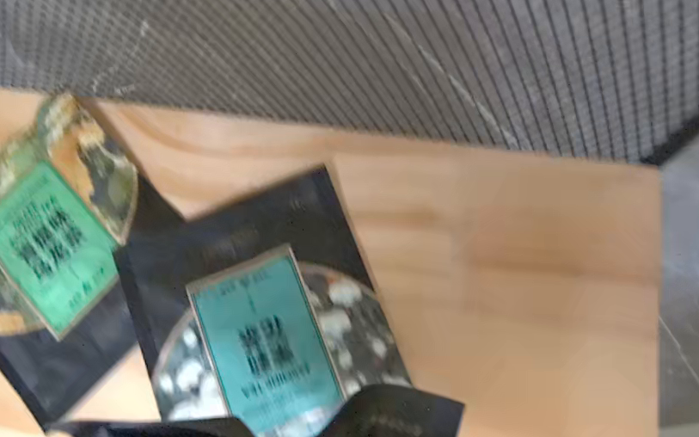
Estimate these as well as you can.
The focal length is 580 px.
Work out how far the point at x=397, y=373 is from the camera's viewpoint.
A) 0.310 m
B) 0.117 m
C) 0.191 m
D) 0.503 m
C
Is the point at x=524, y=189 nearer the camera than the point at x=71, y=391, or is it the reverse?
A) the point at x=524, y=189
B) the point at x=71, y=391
B
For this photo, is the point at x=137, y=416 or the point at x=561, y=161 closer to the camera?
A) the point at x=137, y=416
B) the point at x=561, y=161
A
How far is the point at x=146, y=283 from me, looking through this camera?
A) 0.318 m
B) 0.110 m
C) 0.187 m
C
